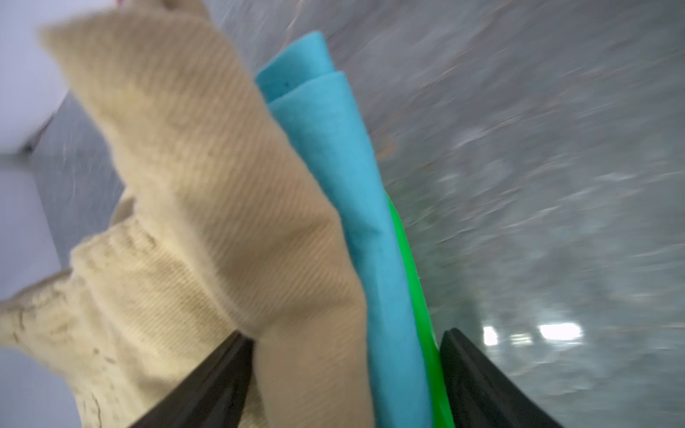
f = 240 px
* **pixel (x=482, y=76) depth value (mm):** 154
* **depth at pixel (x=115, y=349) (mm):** 115
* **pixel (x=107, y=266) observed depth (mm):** 99
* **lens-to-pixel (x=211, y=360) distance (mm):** 75
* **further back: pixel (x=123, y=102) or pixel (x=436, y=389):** pixel (x=436, y=389)
